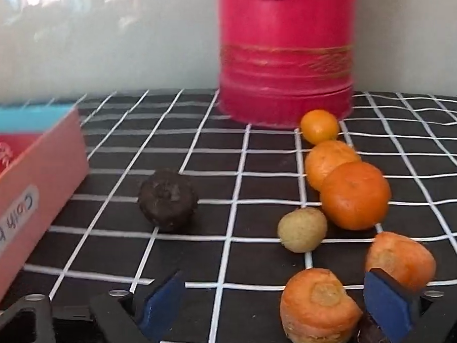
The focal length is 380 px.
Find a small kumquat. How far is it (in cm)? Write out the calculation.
Position in the image: (319, 125)
Edges: (299, 131), (337, 121)
Apparent size = sqrt((337 - 299)**2 + (131 - 121)**2) = 39 px
Actual size ~ 3.3 cm
Depth = focal length * actual size / apparent size = 380 * 3.3 / 39 = 32.2 cm
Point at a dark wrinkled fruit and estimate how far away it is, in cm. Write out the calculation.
Position in the image: (167, 198)
Edges: (137, 197), (197, 205)
Apparent size = sqrt((197 - 137)**2 + (205 - 197)**2) = 61 px
Actual size ~ 3.6 cm
Depth = focal length * actual size / apparent size = 380 * 3.6 / 61 = 22.4 cm
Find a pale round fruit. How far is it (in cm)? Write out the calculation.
Position in the image: (301, 228)
Edges: (279, 240), (327, 221)
Apparent size = sqrt((327 - 279)**2 + (240 - 221)**2) = 52 px
Actual size ~ 2.8 cm
Depth = focal length * actual size / apparent size = 380 * 2.8 / 52 = 20.5 cm
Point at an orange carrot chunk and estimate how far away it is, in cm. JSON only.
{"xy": [317, 309], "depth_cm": 14.7}
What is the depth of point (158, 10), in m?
0.434
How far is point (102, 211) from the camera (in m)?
0.237
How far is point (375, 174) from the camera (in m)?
0.219
